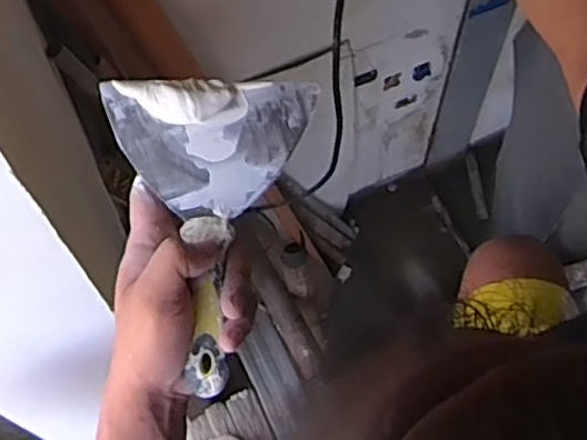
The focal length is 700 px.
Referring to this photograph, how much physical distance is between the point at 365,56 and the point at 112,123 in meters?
2.129

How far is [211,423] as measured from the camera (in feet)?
4.022

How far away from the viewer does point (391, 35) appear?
8.248 feet

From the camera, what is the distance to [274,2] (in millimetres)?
1797

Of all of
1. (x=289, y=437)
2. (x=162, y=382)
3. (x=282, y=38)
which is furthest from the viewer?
(x=282, y=38)

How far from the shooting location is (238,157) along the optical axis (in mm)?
459

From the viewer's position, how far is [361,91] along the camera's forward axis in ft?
9.054

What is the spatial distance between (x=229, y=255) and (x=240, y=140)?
0.250 feet

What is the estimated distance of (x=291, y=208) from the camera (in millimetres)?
2788

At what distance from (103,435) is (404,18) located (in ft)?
7.505

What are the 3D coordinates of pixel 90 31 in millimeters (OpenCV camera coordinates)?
(-462, -429, 1574)

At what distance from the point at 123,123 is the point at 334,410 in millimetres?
908

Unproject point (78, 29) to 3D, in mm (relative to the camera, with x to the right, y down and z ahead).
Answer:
(-485, -430, 1559)

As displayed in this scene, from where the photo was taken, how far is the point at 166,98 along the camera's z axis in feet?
1.486

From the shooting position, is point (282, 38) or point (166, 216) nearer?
point (166, 216)

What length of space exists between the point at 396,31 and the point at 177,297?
2.264m

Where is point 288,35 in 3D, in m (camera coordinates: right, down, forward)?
(-0.013, -0.490, 1.844)

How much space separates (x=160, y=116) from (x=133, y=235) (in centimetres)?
8.1

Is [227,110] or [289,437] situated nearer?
[227,110]

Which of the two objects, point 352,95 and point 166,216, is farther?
point 352,95

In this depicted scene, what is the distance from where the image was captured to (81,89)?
4.955ft

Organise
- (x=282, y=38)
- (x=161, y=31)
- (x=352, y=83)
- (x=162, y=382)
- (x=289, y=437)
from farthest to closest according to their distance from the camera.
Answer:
(x=352, y=83)
(x=282, y=38)
(x=161, y=31)
(x=289, y=437)
(x=162, y=382)

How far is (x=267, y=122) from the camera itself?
463 millimetres
